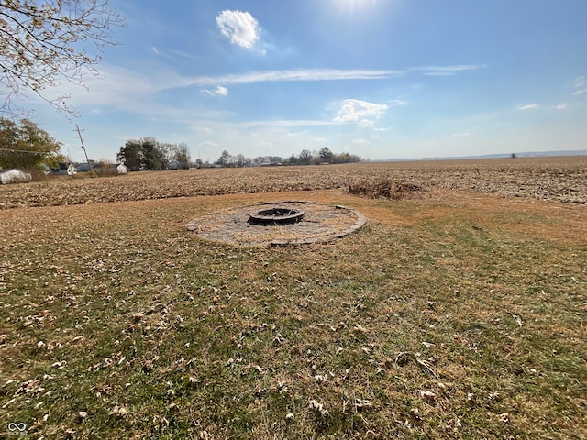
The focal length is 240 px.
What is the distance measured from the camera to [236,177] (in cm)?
3584

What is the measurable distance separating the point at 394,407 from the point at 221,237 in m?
5.97

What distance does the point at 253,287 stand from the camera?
15.0 feet

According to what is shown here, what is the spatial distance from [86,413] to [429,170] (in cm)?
4513

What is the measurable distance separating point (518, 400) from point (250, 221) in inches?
300

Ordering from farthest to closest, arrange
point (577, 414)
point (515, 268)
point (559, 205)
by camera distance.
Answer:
point (559, 205) → point (515, 268) → point (577, 414)

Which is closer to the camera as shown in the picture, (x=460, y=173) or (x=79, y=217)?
(x=79, y=217)

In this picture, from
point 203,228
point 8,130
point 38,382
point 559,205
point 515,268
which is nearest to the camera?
point 38,382

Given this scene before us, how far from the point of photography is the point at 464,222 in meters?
8.23

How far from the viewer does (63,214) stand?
11.6 meters

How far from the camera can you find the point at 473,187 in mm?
16859

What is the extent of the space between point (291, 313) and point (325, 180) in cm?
2287

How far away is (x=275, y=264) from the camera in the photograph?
545 centimetres

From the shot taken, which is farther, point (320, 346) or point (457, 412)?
point (320, 346)

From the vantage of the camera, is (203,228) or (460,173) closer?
(203,228)

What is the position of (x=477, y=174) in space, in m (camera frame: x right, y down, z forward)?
(20.37, -5.03, 27.05)

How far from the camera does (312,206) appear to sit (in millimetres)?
10898

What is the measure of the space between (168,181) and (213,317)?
3145 centimetres

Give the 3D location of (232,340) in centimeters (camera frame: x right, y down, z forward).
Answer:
(-81, 160, 325)

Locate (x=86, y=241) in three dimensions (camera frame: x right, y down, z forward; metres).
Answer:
(-6.29, 0.66, 7.43)

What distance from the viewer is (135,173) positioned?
6138 cm

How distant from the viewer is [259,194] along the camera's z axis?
55.9 feet

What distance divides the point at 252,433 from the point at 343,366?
1.17 metres
